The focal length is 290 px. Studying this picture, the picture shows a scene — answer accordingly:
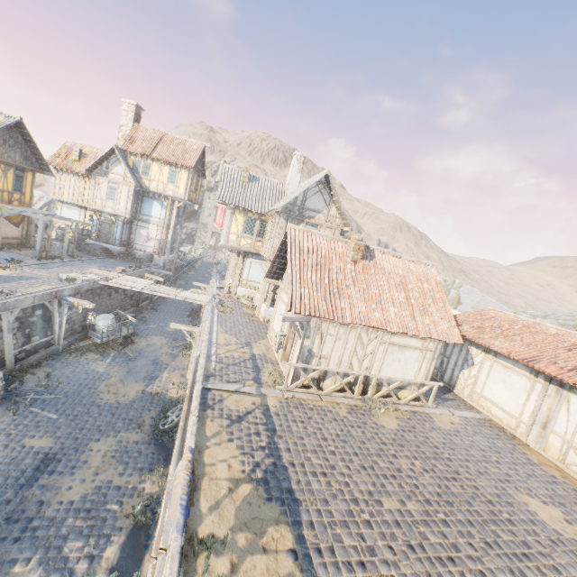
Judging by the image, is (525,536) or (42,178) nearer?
(525,536)

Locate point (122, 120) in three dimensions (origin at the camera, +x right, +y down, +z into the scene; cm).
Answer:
(-1623, -1641, 2816)

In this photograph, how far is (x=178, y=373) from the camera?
53.3 feet

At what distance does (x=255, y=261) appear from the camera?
1872 cm

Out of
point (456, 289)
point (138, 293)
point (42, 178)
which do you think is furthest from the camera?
point (42, 178)

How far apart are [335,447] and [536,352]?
9.50 meters

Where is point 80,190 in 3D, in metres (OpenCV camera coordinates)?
(-20.38, -9.59, 28.30)

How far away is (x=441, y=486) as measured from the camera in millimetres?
7672

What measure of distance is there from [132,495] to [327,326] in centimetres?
810

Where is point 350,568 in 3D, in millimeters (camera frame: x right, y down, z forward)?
(1080, 4897, 5047)

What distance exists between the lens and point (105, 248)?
27188 millimetres

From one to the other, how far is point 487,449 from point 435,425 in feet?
5.58

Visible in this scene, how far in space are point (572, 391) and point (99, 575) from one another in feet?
49.7

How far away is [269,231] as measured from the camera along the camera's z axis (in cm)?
2039

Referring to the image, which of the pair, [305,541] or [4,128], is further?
[4,128]

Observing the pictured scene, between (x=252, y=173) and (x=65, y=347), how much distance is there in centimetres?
1720

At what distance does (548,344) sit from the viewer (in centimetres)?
1207

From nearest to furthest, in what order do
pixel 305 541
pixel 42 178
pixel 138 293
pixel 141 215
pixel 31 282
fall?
pixel 305 541, pixel 31 282, pixel 138 293, pixel 141 215, pixel 42 178

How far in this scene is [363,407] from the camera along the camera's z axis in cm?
1047

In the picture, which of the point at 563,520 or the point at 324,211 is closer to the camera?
the point at 563,520

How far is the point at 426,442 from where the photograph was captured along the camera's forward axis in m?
9.59

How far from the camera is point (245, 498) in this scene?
5.89 meters

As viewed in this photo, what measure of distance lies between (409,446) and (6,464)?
1237cm
